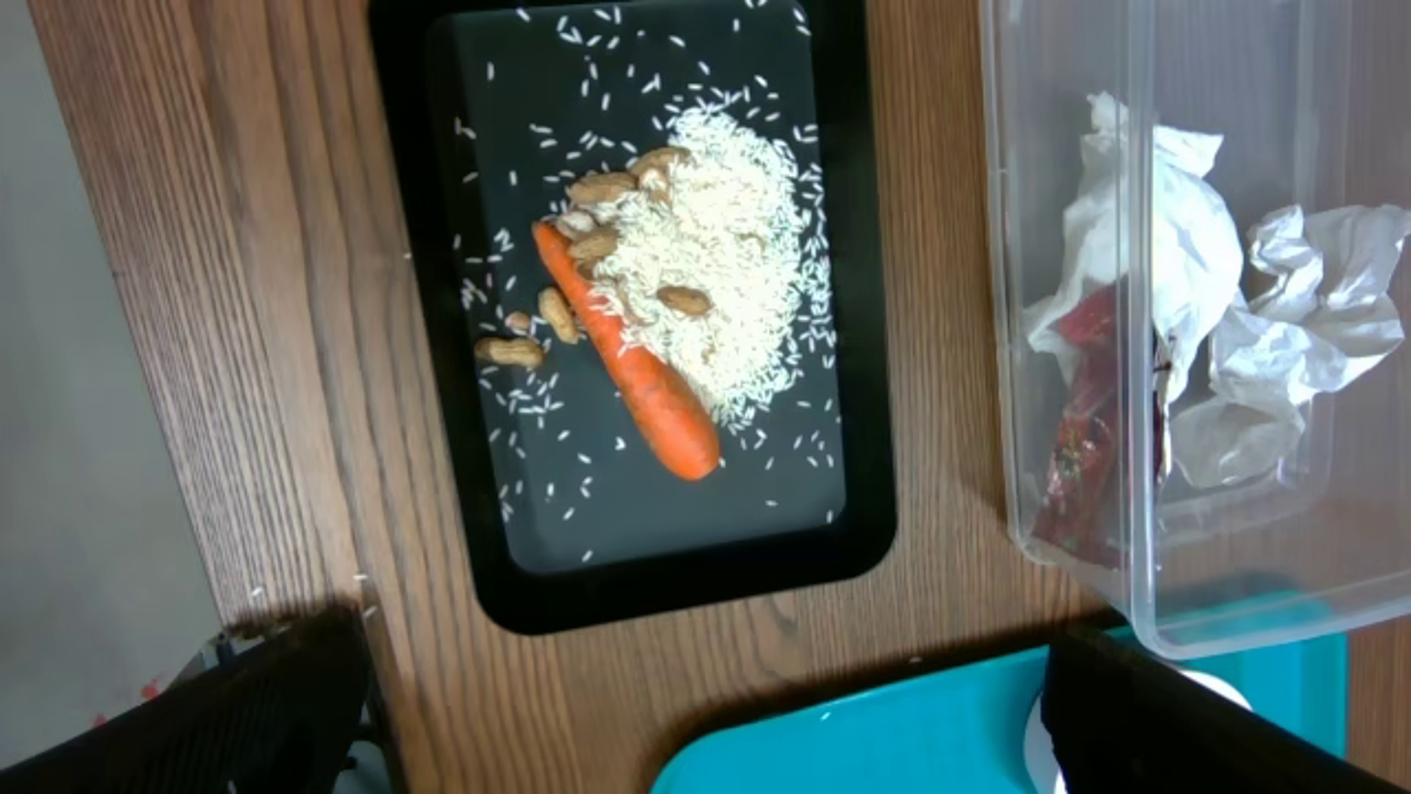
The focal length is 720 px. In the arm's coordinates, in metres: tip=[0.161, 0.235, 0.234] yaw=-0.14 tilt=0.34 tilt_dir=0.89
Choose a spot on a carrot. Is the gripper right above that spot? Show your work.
Carrot: pixel (673, 422)
Spot straight below the gripper: (612, 388)
Offset right in the image ≈ 0.026 m
Offset up in the image ≈ -0.012 m
Image right, in the arm's axes = (cos(yaw), sin(yaw)) = (cos(-0.14), sin(-0.14)) = (0.990, -0.140)
Image up, in the arm's axes = (-sin(yaw), cos(yaw)) = (0.140, 0.990)
Move = offset right · image right + offset up · image up = 0.026 · (0.990, -0.140) + (-0.012) · (0.140, 0.990) = (0.024, -0.016) m
Goal = tip + move = (0.161, 0.235) + (0.024, -0.016) = (0.185, 0.219) m
Length of the move = √(0.024² + (-0.016)²) = 0.029 m
Lined up (within 0.02 m)? 0.029 ≥ 0.02, so no
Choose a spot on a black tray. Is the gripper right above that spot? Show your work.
Black tray: pixel (669, 543)
Spot straight below the gripper: (612, 388)
Offset right in the image ≈ 0.027 m
Offset up in the image ≈ -0.076 m
Image right, in the arm's axes = (cos(yaw), sin(yaw)) = (cos(-0.14), sin(-0.14)) = (0.990, -0.140)
Image up, in the arm's axes = (-sin(yaw), cos(yaw)) = (0.140, 0.990)
Move = offset right · image right + offset up · image up = 0.027 · (0.990, -0.140) + (-0.076) · (0.140, 0.990) = (0.016, -0.079) m
Goal = tip + move = (0.161, 0.235) + (0.016, -0.079) = (0.177, 0.156) m
Length of the move = √(0.016² + (-0.079)²) = 0.081 m
Lined up (within 0.02 m)? 0.081 ≥ 0.02, so no
